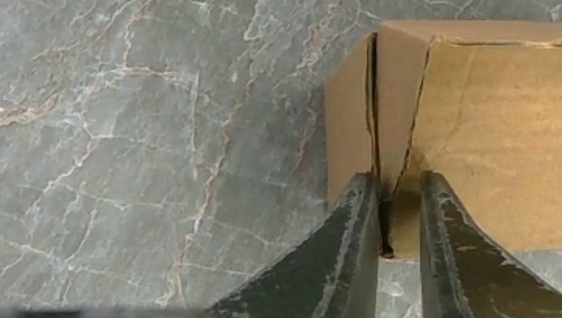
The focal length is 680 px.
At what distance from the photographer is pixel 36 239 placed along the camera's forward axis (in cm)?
23.6

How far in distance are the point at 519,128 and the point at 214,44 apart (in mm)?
126

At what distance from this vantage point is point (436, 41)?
0.14 metres

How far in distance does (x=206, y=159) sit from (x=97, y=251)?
0.04m

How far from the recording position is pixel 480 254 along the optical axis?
3.74 inches

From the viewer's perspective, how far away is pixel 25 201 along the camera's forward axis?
0.24 metres

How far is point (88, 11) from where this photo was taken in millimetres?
241

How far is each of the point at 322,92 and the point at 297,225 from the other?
0.05 m

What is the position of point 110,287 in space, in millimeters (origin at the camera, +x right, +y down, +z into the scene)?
(-54, 41, 236)

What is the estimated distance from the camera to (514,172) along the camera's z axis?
15.0 cm

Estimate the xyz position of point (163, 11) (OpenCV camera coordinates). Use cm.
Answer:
(-4.0, -5.2, 24.2)

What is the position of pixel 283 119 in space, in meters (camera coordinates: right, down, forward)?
(0.002, -0.014, 0.242)

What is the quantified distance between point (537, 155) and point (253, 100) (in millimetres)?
116

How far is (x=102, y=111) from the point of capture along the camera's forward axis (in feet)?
0.79

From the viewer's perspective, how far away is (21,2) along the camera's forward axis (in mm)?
241

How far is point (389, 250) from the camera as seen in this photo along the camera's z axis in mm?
152
